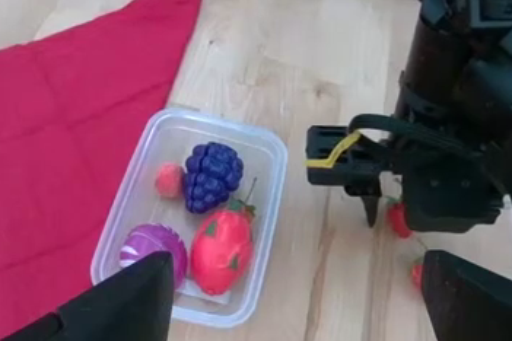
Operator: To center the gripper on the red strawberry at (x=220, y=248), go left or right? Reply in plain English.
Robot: The side of the gripper that the red strawberry at (x=220, y=248) is on is the left.
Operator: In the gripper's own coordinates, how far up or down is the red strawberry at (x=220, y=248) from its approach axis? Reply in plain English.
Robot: The up/down move of the end effector in its own frame that lines it up with the red strawberry at (x=220, y=248) is 0.106 meters down.
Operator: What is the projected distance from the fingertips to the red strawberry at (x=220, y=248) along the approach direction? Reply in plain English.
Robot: Ignoring sideways offset, the red strawberry at (x=220, y=248) is ahead of the fingertips along the approach axis by 0.227 meters.
